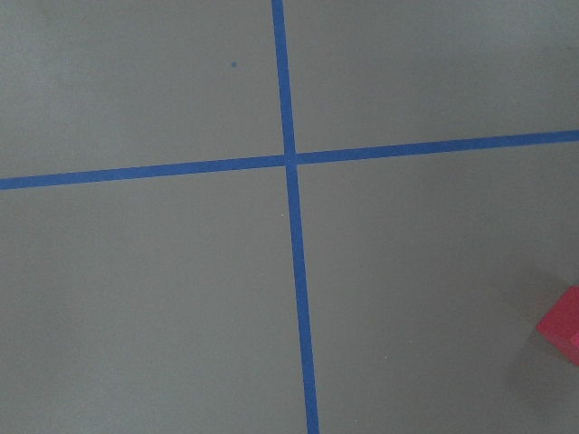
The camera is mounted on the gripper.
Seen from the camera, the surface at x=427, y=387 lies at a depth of 36 cm.
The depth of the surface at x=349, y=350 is 37 cm.
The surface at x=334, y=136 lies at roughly 38 cm from the camera.
